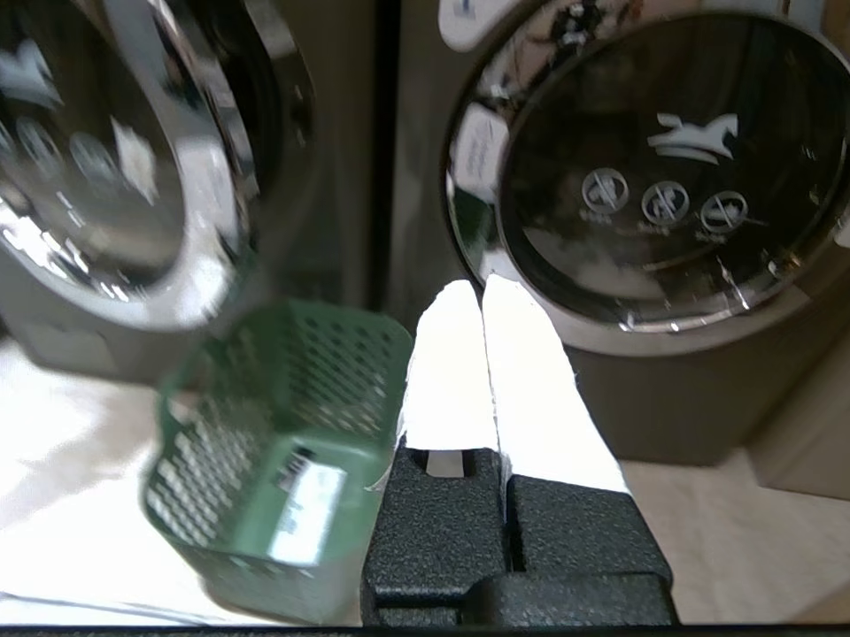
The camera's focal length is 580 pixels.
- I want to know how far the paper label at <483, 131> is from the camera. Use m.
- Roughly 0.664 metres from the viewpoint.
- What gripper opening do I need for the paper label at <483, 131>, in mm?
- It's about 56 millimetres across.
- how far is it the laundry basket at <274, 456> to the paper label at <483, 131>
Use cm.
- About 66.9 centimetres apart.
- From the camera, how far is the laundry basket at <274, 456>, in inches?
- 39.6 inches or so.
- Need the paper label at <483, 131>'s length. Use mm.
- I make the paper label at <483, 131> about 105 millimetres.
